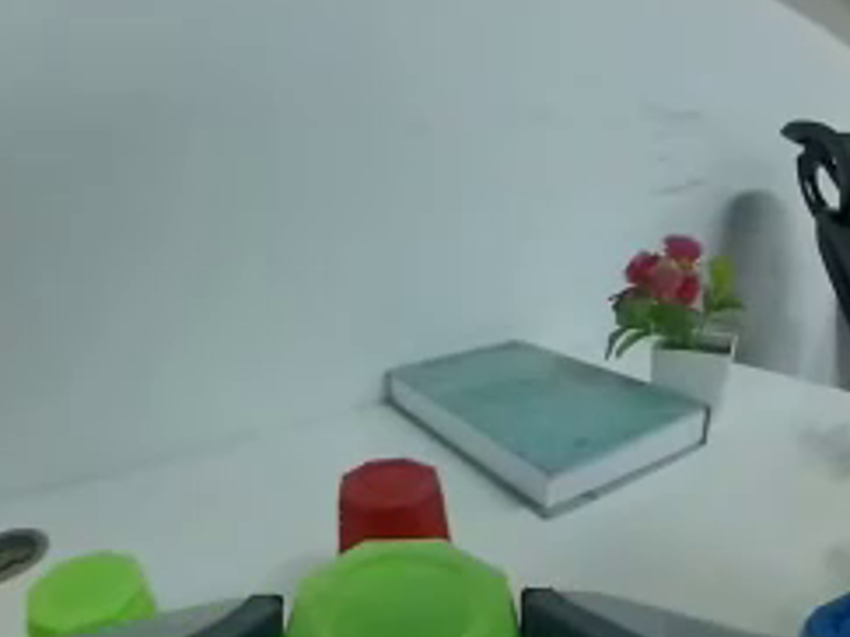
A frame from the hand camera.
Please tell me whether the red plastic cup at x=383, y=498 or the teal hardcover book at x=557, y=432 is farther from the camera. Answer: The teal hardcover book
